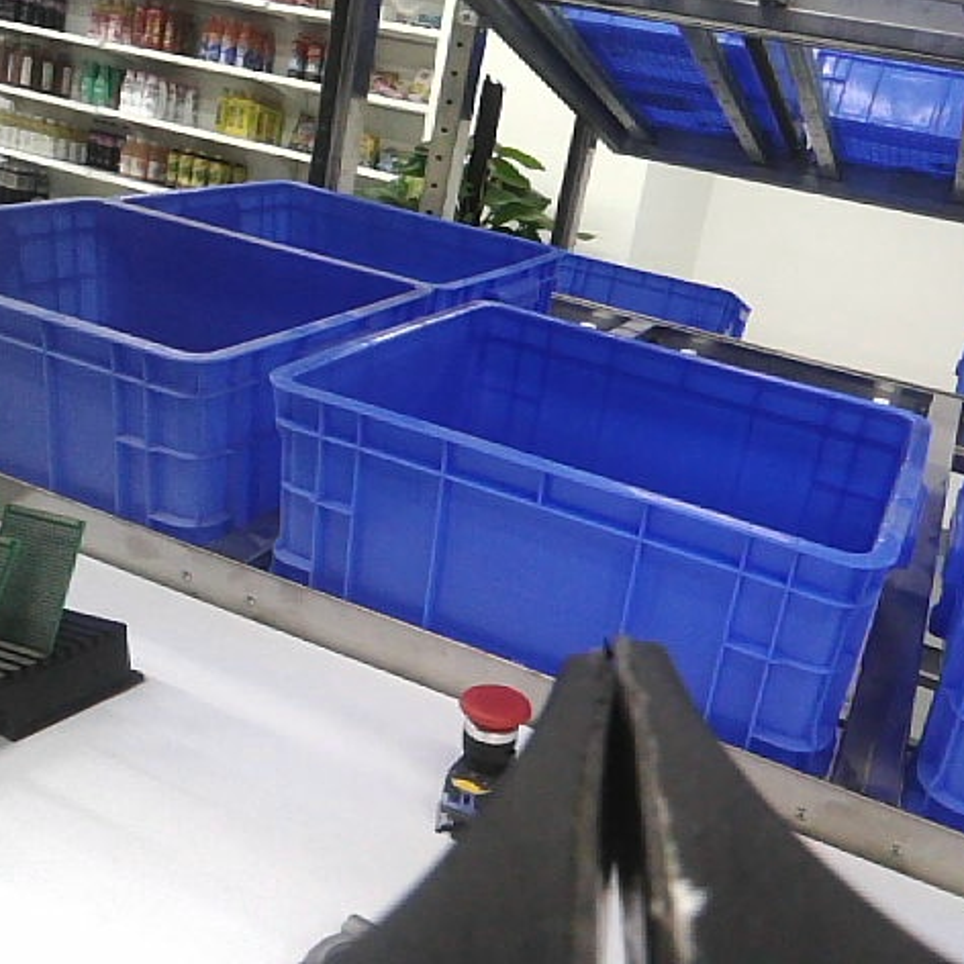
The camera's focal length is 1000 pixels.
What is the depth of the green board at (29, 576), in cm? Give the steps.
True size ≈ 7.2 cm
Edge pixels: (14, 641), (45, 514)
Apparent size = sqrt((45 - 14)^2 + (641 - 514)^2) = 131 px
Distance from the camera = focal length * true size / apparent size = 1000 * 7.2 / 131 = 55.0 cm
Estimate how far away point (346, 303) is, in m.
0.99
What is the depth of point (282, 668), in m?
0.67
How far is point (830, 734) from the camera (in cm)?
62.7
